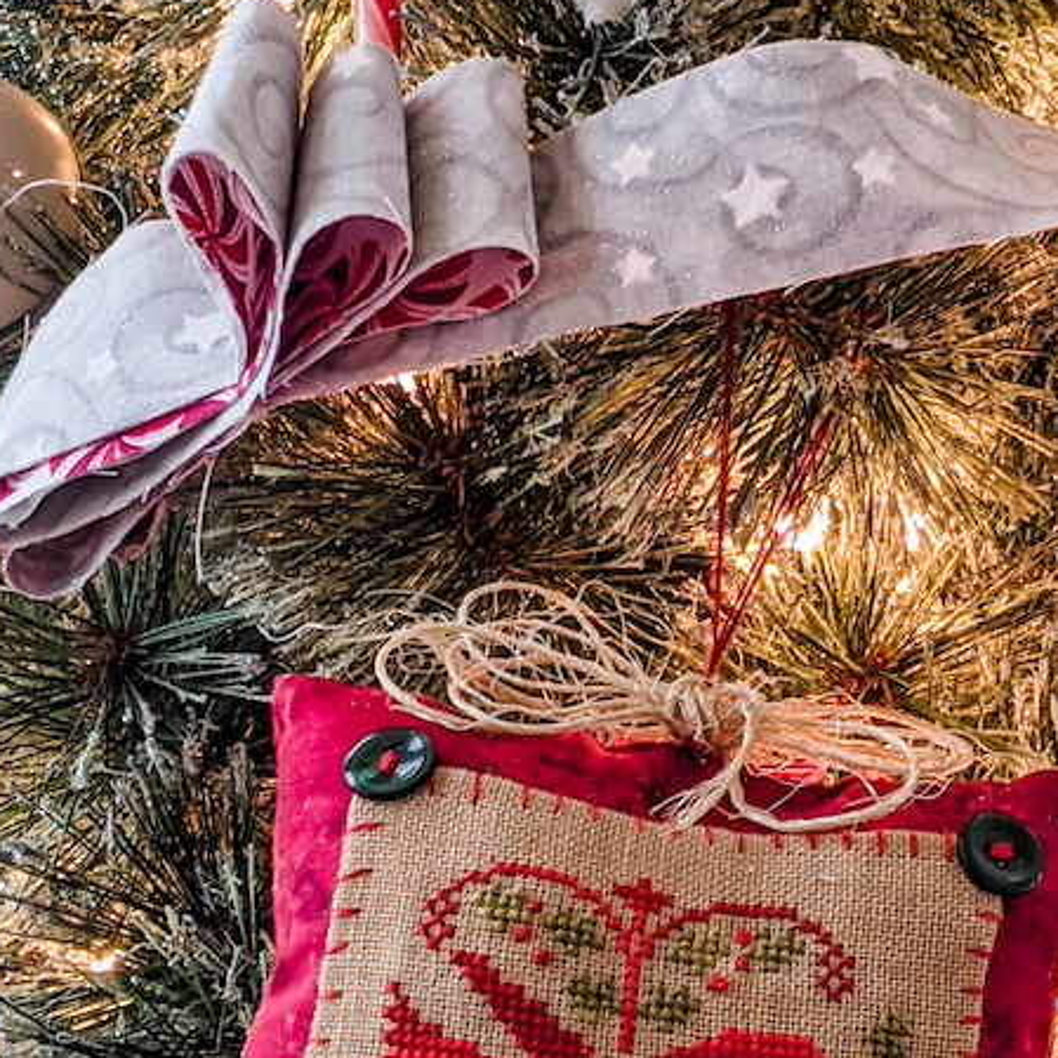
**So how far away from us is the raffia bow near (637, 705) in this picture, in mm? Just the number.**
353

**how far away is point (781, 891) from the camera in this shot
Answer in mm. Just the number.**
329

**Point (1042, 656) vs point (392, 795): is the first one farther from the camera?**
Yes.

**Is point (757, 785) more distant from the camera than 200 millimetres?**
Yes.

